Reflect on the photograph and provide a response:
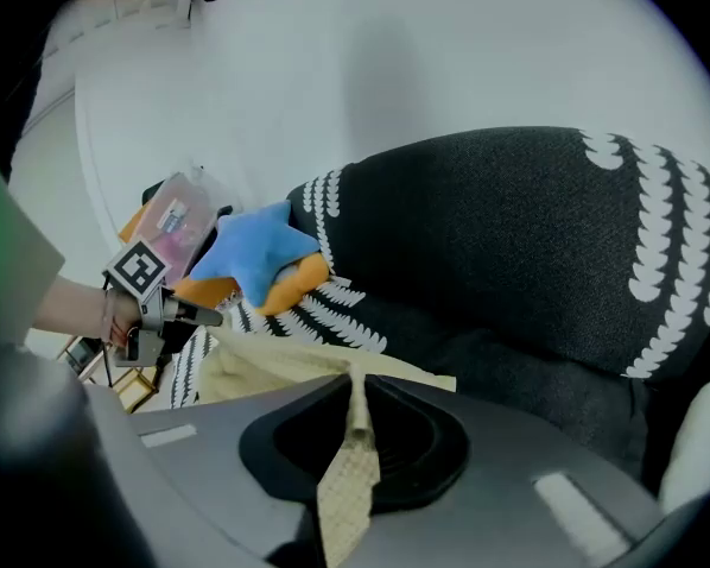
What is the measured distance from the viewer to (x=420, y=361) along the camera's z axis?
22.2 cm

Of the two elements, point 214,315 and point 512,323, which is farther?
point 214,315

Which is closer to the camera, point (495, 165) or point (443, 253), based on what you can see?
point (495, 165)

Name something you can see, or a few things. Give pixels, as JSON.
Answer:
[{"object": "shorts", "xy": [291, 363]}]

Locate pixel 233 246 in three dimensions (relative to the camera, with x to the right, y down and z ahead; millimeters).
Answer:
(-310, -94, 401)

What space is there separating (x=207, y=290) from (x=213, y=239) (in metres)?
0.608

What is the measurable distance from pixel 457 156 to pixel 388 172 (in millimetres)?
116

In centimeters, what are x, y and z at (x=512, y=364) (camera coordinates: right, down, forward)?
(20.3, 10.5, 17.4)

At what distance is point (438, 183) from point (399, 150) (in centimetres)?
10.6

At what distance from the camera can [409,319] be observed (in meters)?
0.282

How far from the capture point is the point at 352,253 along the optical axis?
1.312ft

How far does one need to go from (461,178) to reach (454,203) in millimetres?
34

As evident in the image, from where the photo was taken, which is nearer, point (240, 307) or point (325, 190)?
point (325, 190)

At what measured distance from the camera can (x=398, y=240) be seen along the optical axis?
0.968 ft

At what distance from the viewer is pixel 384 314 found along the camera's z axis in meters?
0.306

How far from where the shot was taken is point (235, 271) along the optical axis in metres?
0.408

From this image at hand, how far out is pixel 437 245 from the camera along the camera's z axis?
9.61 inches

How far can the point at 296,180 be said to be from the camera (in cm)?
58.9
